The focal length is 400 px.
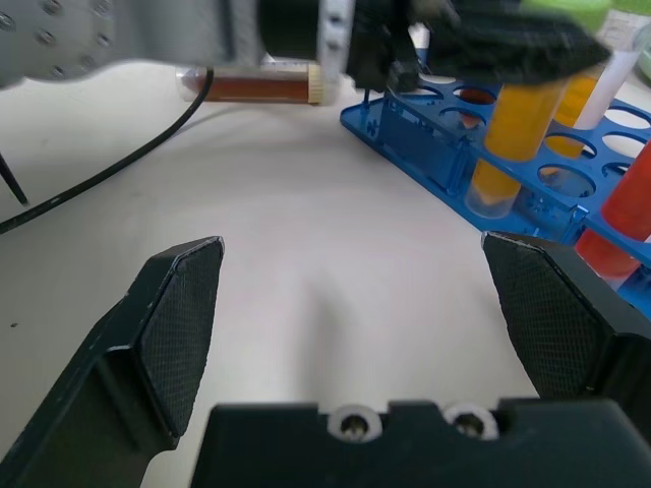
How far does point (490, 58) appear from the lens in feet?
0.56

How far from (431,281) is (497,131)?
84 mm

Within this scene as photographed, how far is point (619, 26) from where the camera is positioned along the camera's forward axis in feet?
0.64

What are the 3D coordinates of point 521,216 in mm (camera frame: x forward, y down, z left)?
(224, -15, -112)

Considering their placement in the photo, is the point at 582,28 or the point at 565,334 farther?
the point at 582,28

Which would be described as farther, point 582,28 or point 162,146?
point 162,146

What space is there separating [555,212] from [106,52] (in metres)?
0.22

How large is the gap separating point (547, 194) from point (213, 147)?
20.3 centimetres

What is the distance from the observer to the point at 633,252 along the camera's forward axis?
168 mm

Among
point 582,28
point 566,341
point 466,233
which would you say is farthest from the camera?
point 466,233

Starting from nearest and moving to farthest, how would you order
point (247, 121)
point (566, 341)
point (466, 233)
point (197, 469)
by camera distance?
1. point (197, 469)
2. point (566, 341)
3. point (466, 233)
4. point (247, 121)

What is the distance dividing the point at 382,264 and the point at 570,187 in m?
0.10

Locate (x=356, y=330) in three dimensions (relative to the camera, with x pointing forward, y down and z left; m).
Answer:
(0.179, 0.039, -0.016)

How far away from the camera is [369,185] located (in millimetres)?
256

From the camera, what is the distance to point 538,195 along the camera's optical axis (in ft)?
0.64

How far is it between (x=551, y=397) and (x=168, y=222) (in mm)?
198

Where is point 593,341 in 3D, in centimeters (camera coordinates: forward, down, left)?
(6.4, 1.6, -4.4)

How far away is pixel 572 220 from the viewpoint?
186mm

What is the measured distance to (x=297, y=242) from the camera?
0.21 meters

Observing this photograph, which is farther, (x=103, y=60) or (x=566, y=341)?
(x=103, y=60)

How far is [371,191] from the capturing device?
25.1cm

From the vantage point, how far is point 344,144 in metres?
0.29

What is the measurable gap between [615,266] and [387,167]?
0.464 feet
